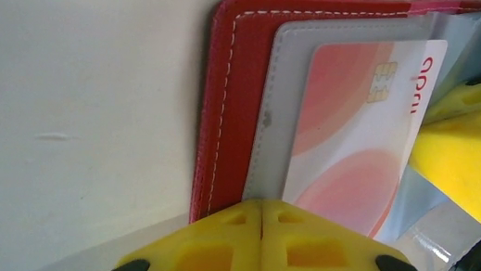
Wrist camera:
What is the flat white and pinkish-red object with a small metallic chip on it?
A bank-style chip card
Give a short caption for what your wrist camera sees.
Chip card in a red stitched holder near yellow gripper fingers
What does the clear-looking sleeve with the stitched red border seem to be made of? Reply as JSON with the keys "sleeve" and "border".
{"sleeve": "clear plastic", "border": "leather or faux leather"}
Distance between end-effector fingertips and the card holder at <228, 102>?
I'd put it at 38mm.
